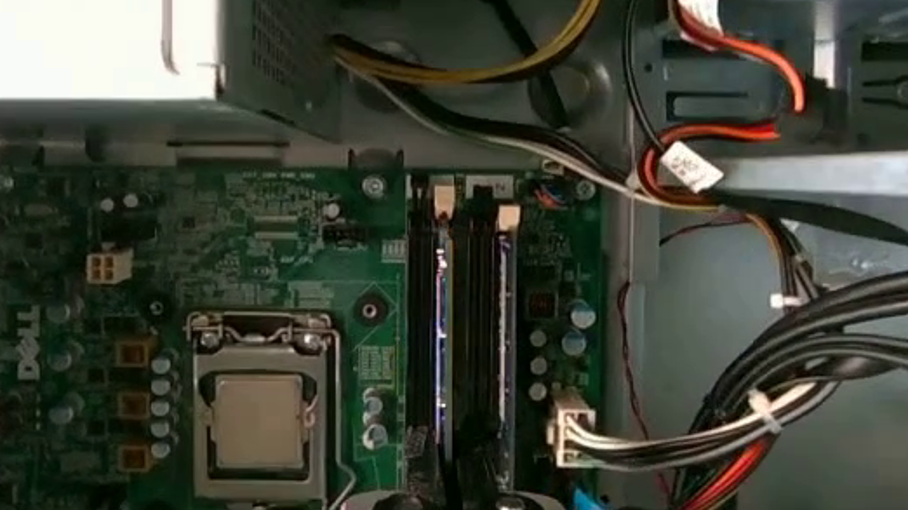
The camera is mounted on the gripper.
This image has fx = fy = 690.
Any idea how wide the square silver processor at pixel (260, 406) is, in cm?
Answer: 3.1 cm
What is the direct line distance between the green motherboard at pixel (171, 343) and the CPU socket at pixel (263, 366), in cm?
Answer: 3.4 cm
